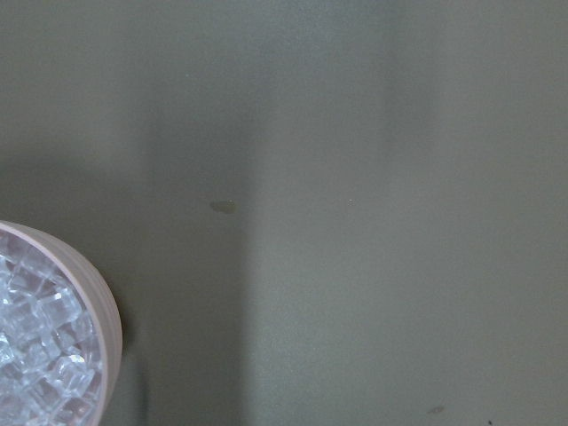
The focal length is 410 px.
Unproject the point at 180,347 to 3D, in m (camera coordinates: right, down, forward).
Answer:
(-0.092, 0.120, 0.363)

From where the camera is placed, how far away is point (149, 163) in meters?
0.355

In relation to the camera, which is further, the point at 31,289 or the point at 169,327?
the point at 169,327

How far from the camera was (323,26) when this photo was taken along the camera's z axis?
0.343m

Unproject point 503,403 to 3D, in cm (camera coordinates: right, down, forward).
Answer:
(18.9, 16.6, 35.3)

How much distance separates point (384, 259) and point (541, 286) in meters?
0.134

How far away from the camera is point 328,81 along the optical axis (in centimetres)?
34.5

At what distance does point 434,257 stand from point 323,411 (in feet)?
0.543

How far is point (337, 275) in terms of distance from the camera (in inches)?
13.93

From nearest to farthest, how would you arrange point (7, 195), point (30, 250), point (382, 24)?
point (30, 250) < point (382, 24) < point (7, 195)

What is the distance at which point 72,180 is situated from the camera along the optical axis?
359 mm

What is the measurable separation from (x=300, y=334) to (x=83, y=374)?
0.569 ft

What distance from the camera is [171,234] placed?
35.8 cm

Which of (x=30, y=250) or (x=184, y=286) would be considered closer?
(x=30, y=250)

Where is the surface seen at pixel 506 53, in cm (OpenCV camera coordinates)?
(18.2, -13.0, 33.7)

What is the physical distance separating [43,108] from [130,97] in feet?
0.259

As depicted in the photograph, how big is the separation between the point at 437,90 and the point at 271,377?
28.4 cm

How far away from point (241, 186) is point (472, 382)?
0.261 metres

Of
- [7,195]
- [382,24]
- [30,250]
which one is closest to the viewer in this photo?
[30,250]

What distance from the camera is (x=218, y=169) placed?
0.353 m

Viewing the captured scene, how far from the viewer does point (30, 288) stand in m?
0.307

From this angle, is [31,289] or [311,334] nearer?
[31,289]

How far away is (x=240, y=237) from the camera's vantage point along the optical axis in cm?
35.6
